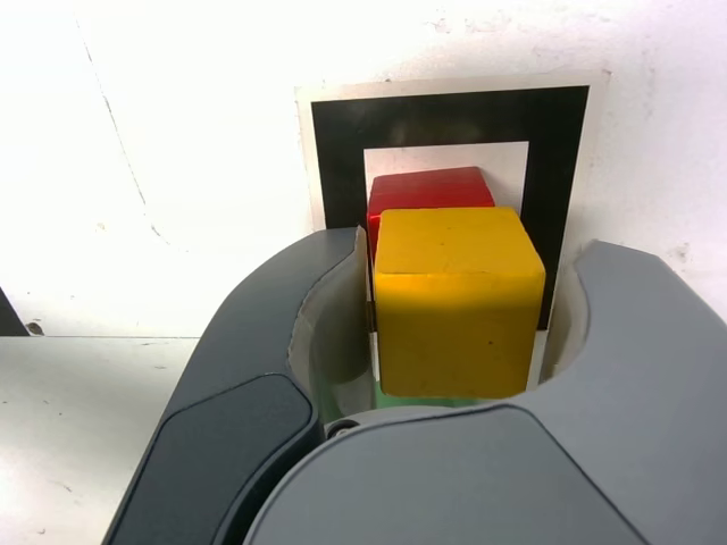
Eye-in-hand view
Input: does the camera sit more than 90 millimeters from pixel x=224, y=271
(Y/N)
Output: Y
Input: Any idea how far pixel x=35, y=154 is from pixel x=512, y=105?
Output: The real-world distance between pixel x=35, y=154 and pixel x=512, y=105 is approximately 192 millimeters.
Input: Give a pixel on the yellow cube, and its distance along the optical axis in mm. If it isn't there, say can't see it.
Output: x=457, y=298, 102 millimeters
